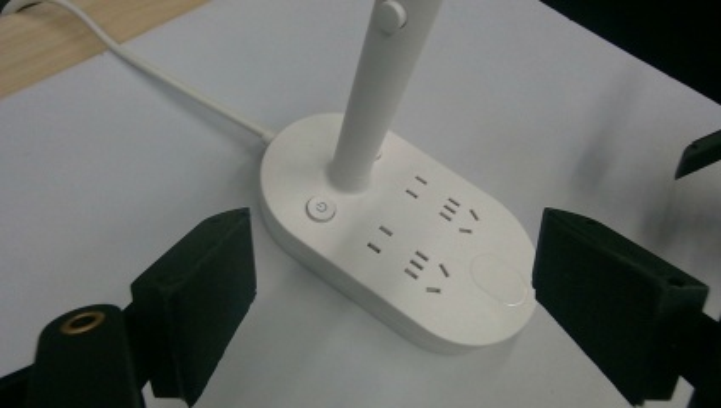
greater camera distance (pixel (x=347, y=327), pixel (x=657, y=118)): pixel (x=657, y=118)
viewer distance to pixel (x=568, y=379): 22.0 cm
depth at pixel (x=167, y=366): 6.6 cm
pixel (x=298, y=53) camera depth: 30.3 cm
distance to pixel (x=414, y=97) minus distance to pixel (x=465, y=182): 7.0 cm
